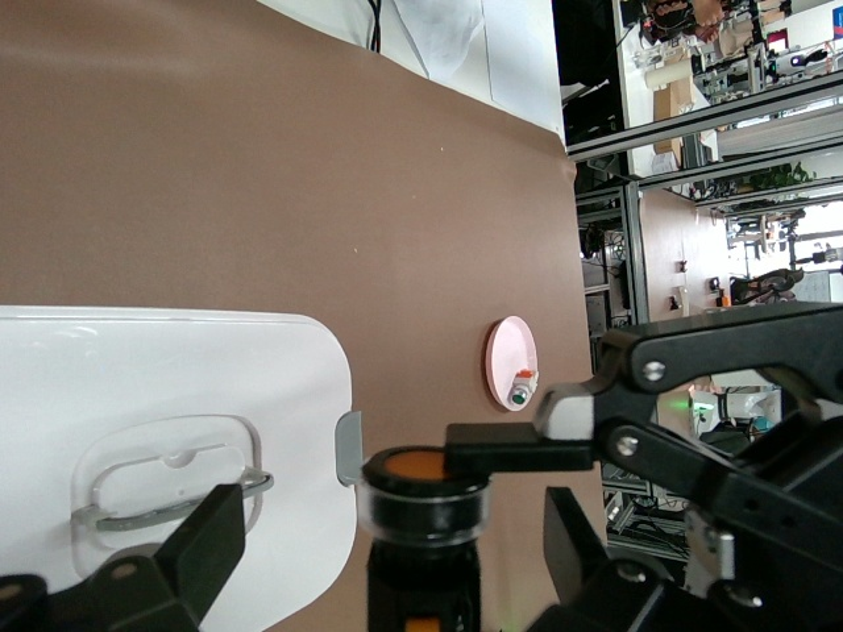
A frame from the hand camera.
Where's the box at (158, 383) relative to the claw, left or right?
Answer: left
From the wrist camera's point of view, how high or low is the box at (158, 383) relative to the gripper's aim in mm? Use signs: + is up.
Answer: +9
Robot self-check: advance 100 mm in gripper direction; still short of the box at (158, 383)? True or false?
Answer: True.
